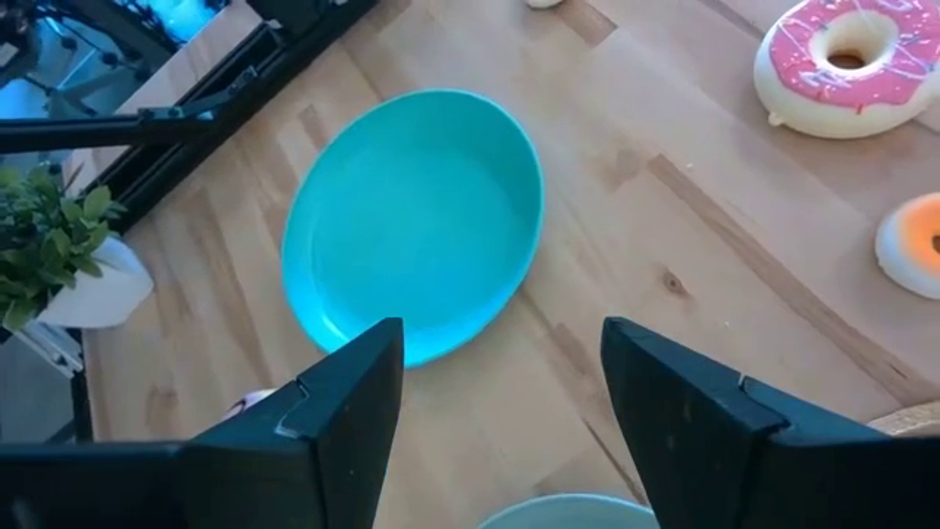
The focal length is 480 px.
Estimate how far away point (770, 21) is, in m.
0.287
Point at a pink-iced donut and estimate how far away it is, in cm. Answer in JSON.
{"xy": [830, 97], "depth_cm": 23.3}
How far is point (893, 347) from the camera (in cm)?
21.6
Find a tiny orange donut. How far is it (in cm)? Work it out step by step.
Pixel: (908, 232)
Edge pixels: (907, 202), (907, 288)
Span in the image = 288 − 202 = 86 px
True span ≈ 3.9 cm
Distance = focal length × true span ÷ span in the image = 480 × 3.9 ÷ 86 = 21.8 cm
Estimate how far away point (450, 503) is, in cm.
27.2
